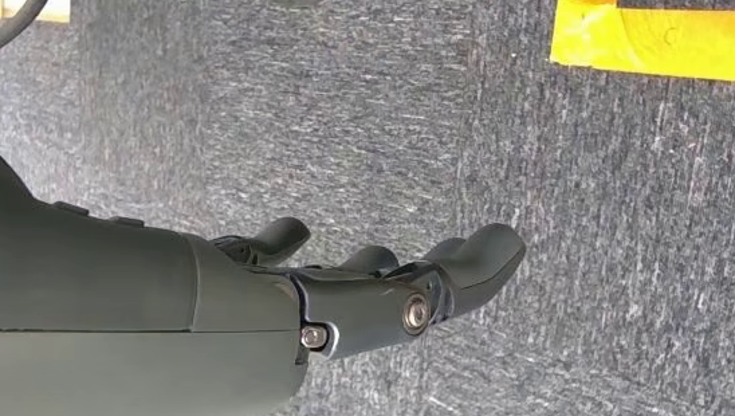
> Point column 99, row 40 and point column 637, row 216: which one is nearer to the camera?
point column 637, row 216
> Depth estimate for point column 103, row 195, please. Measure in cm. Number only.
125.9
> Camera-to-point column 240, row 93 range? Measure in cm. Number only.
90.9
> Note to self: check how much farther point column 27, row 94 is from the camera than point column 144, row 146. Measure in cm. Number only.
35.1
